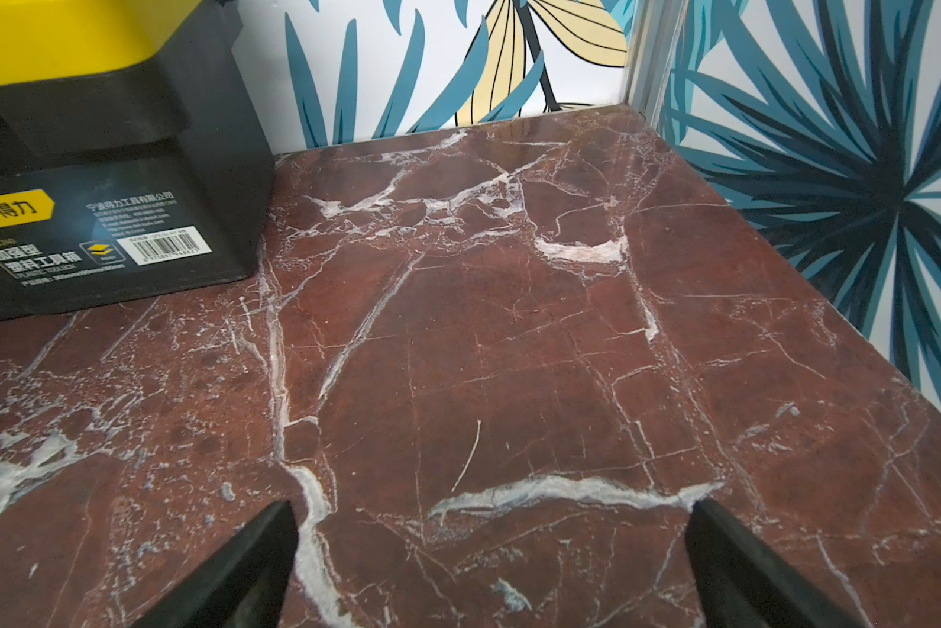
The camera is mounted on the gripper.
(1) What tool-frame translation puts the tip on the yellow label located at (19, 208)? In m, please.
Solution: Left: 0.239 m, then up: 0.034 m, then forward: 0.134 m.
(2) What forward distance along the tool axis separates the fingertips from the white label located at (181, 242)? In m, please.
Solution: 0.159 m.
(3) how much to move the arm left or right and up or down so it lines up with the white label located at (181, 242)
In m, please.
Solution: Left: 0.183 m, then up: 0.007 m.
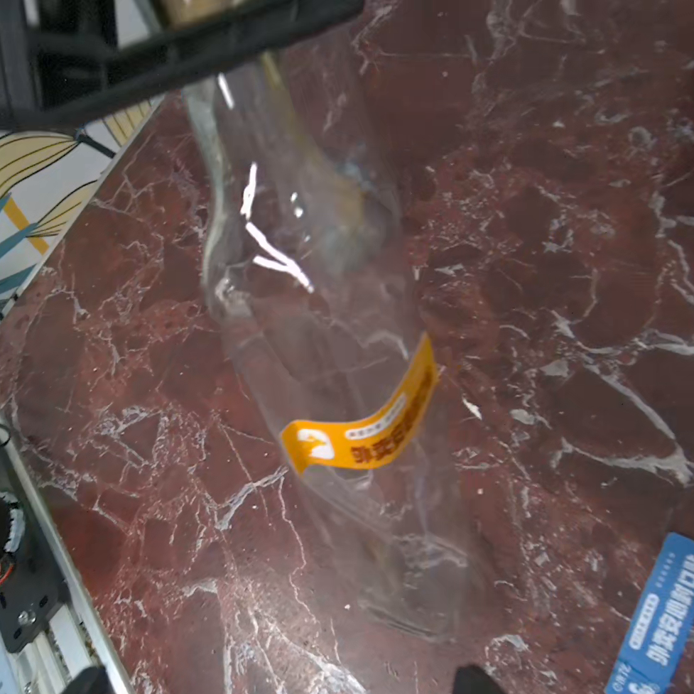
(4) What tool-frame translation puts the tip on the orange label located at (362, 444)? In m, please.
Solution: Right: 0.028 m, then up: 0.009 m, then forward: 0.078 m.
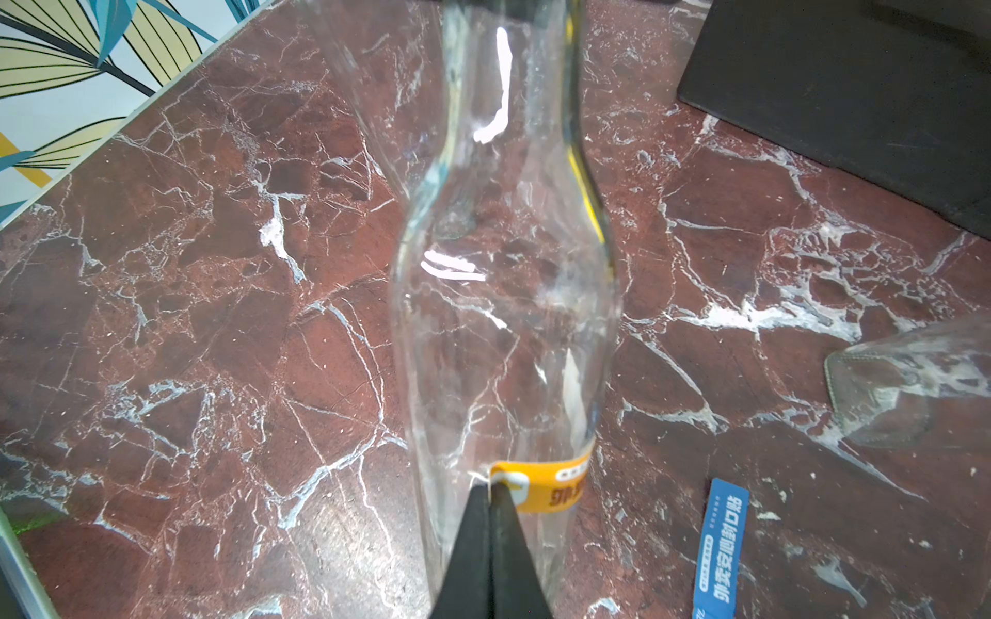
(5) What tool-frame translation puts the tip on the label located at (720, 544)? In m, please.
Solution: Right: 0.131 m, then down: 0.113 m, then forward: 0.058 m.
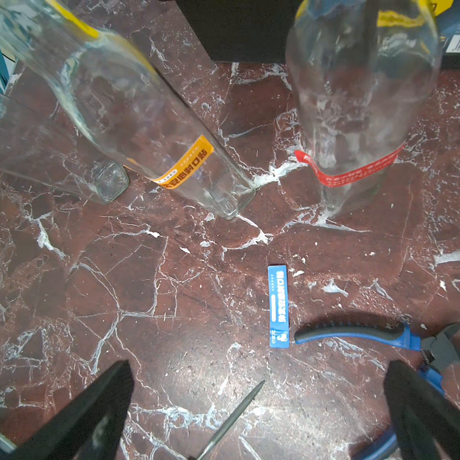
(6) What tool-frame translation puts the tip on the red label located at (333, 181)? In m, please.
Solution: Right: 0.049 m, then up: 0.037 m, then forward: 0.101 m.
